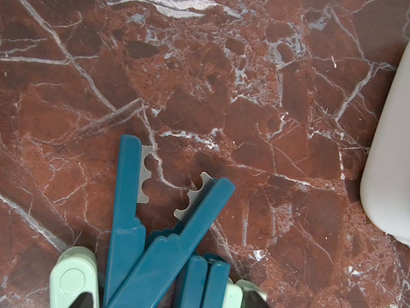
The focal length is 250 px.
The separation between the fingertips and the storage box at pixel 399,144 measures 253mm.
To be in line with the pruning pliers at pixel 160,263, the fingertips should slide 5mm to the left.
Counting only the direction the gripper points, the pruning pliers at pixel 160,263 is ahead of the jaw tips by 72mm.
